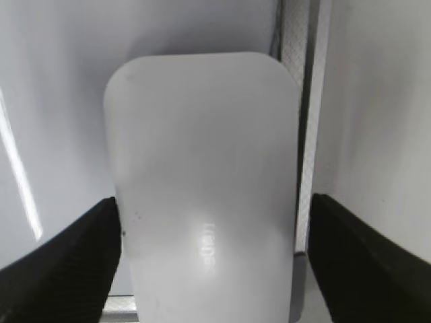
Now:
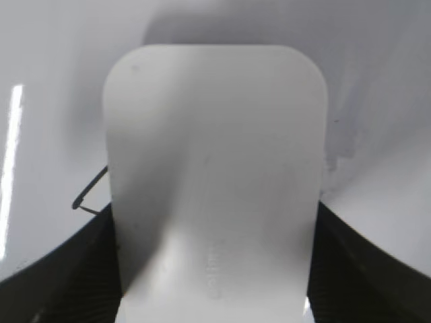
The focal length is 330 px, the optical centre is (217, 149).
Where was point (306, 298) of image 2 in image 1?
moved
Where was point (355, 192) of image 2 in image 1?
out of view
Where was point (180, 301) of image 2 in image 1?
out of view
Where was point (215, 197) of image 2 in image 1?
out of view
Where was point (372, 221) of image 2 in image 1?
out of view
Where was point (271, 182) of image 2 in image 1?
out of view
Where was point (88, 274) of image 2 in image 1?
on the gripper
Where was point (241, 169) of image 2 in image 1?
out of view
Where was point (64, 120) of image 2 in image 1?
out of view
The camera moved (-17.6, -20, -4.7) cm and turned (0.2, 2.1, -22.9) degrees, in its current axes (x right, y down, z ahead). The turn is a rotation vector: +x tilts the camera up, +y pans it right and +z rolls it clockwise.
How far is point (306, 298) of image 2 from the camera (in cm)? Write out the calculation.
Match in image 1: it moved, so can't triangulate
Depth ~ 10.7 cm
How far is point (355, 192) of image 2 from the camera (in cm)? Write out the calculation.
Match in image 1: out of view, so can't triangulate
Depth ~ 14.3 cm
